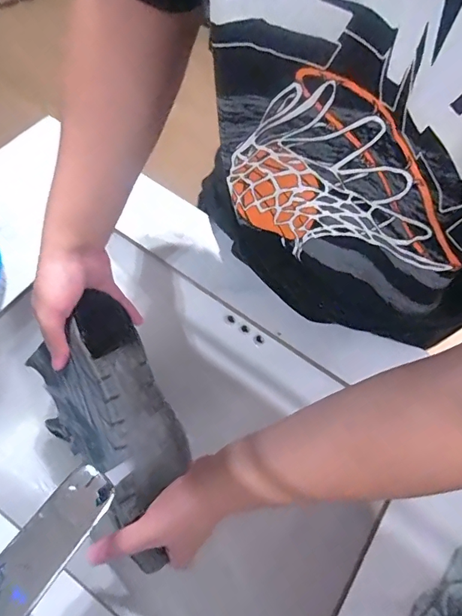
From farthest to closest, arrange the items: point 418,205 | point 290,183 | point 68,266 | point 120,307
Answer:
point 120,307, point 68,266, point 290,183, point 418,205

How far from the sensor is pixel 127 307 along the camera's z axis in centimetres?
48.1

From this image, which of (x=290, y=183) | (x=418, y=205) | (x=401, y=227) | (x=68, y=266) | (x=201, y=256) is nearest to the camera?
(x=418, y=205)

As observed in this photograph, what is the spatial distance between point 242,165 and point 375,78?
115 mm

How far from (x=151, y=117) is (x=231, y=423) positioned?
1.160 feet

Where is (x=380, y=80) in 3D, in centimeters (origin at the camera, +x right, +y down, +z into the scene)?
(7.5, -11.5, 22.1)

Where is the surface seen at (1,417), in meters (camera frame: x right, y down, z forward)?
(-0.268, 0.127, 0.483)

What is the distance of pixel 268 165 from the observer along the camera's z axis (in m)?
0.312

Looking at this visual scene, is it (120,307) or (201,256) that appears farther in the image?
(201,256)

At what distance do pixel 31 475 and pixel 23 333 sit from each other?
0.561 ft

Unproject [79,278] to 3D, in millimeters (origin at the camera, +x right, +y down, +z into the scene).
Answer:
(-142, -28, 394)

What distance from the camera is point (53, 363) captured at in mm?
401

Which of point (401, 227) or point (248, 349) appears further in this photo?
point (248, 349)

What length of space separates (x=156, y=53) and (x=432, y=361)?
0.318 metres

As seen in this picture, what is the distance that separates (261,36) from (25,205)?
45.0cm

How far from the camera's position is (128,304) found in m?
0.482

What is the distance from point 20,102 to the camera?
2.057m

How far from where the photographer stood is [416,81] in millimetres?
198

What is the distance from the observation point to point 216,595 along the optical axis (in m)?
0.409

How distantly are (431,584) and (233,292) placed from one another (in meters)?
0.341

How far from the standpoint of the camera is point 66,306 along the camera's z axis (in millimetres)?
391

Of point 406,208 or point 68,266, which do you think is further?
point 68,266

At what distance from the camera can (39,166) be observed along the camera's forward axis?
1.882ft
